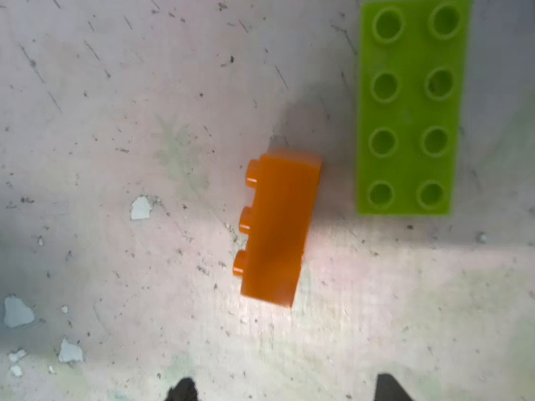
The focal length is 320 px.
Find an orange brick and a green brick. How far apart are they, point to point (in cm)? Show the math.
Orange brick: pixel (288, 179), depth ~ 11.2 cm
Green brick: pixel (412, 31), depth ~ 9.9 cm
Offset across the image ~ 5.6 cm
Depth offset = 11.2 - 9.9 = 1.3 cm
Distance = sqrt(offset across the image**2 + depth offset**2) = sqrt(5.6**2 + 1.3**2) = 5.7 cm
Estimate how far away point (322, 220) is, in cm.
13.9
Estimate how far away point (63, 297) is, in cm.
17.5
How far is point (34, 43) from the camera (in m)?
0.145
